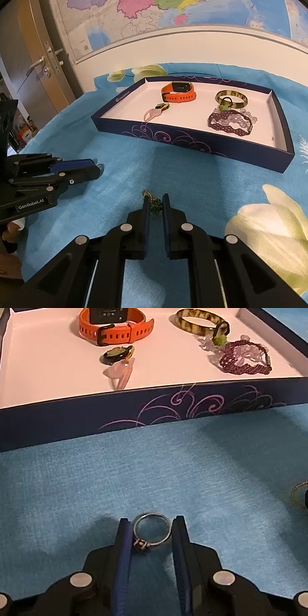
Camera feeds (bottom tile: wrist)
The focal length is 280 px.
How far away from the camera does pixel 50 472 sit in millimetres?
146

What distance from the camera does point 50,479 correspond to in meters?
0.143

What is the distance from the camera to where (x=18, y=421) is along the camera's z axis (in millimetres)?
138

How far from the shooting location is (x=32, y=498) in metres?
0.135

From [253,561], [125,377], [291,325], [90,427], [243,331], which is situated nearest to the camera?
[253,561]

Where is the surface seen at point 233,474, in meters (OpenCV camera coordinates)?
(0.047, 0.008, 0.162)

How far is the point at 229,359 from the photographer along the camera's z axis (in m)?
0.231

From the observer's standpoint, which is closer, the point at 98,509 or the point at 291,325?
the point at 98,509

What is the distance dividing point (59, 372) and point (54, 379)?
0.010 metres

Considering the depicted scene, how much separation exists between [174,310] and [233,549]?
28.0cm

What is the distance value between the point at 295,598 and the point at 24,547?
4.51 inches

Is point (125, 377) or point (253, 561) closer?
point (253, 561)

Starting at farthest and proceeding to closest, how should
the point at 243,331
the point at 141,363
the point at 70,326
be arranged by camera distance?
the point at 243,331, the point at 70,326, the point at 141,363

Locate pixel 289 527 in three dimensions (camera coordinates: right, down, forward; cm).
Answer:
(7.7, 3.8, 14.3)

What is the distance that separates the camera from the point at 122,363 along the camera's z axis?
0.665 feet

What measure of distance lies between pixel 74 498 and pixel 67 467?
0.021 m

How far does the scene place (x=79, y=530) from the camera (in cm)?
12.8

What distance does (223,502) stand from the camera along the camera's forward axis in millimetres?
149

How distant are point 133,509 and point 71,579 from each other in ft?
0.209

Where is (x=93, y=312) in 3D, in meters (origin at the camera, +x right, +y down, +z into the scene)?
(-0.061, -0.151, 0.248)

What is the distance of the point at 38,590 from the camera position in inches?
4.16

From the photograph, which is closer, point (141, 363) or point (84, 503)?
point (84, 503)
